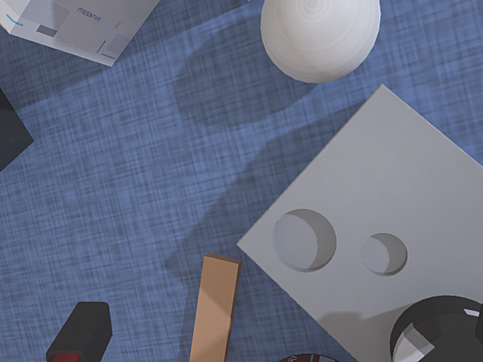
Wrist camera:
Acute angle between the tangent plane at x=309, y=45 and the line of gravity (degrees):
53 degrees
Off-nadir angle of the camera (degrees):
16 degrees
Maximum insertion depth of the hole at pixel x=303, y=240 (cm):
0.5 centimeters
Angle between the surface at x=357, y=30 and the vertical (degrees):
41 degrees
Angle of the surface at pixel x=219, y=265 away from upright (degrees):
90 degrees
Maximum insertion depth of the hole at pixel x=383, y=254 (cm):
0.4 centimeters
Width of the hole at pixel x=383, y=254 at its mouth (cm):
1.5 centimeters
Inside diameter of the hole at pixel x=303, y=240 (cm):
2.3 centimeters
